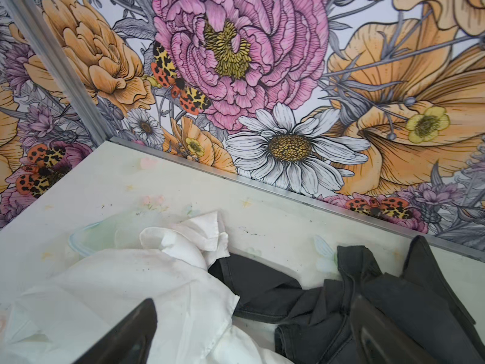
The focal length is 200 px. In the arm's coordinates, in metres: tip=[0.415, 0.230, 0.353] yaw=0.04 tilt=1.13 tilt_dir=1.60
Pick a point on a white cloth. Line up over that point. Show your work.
White cloth: at (67, 311)
Where the gripper would land: (247, 347)
Offset right in the image ~ -0.282 m
Offset up in the image ~ 0.044 m
Image right, in the arm's axes = (cos(yaw), sin(yaw)) = (cos(0.04), sin(0.04)) = (0.999, 0.040)
Image up, in the arm's axes = (-sin(yaw), cos(yaw)) = (-0.040, 0.999)
Move = offset right * image right + offset up * image up = -0.282 * (0.999, 0.040) + 0.044 * (-0.040, 0.999) = (-0.283, 0.033) m
New position = tip + move = (0.415, 0.230) + (-0.283, 0.033) = (0.132, 0.263) m
Length of the move = sqrt((-0.283)**2 + 0.033**2) = 0.285 m
Lined up to begin with (within 0.02 m)? 0.285 >= 0.02, so no
